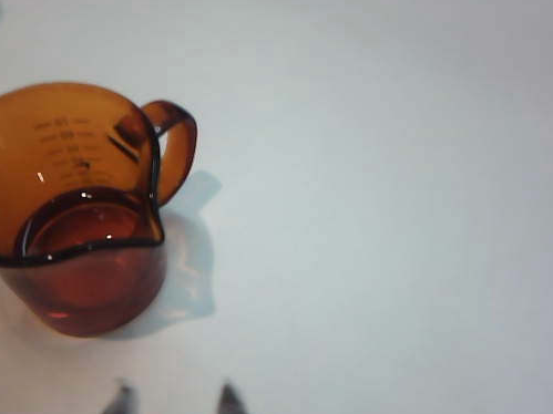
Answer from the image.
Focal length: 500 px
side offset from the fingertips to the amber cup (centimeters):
left: 5
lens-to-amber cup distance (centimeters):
16
